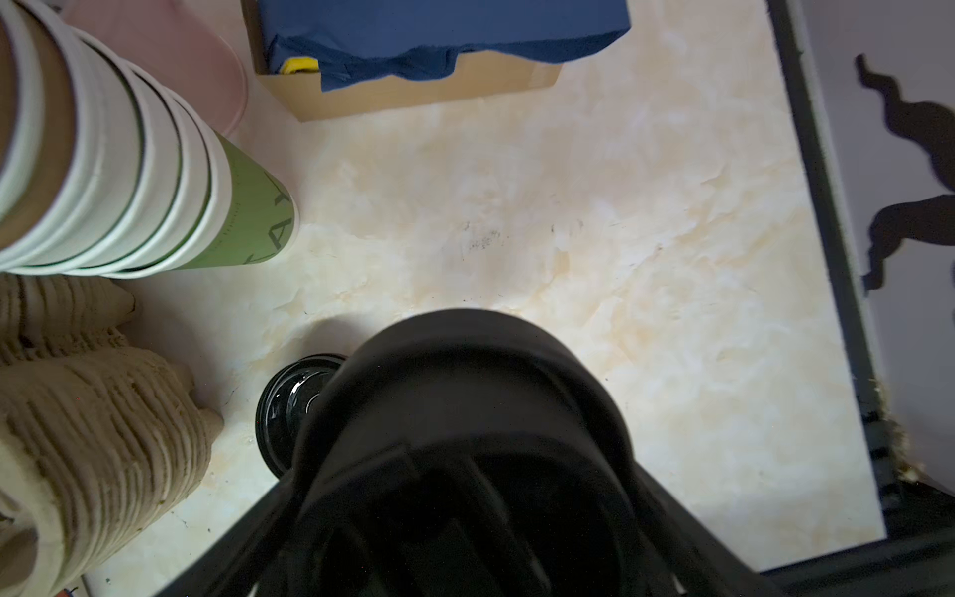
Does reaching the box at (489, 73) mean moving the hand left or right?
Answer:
Pretty sure it's right.
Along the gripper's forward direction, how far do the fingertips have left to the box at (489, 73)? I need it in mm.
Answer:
That'd be 210 mm.
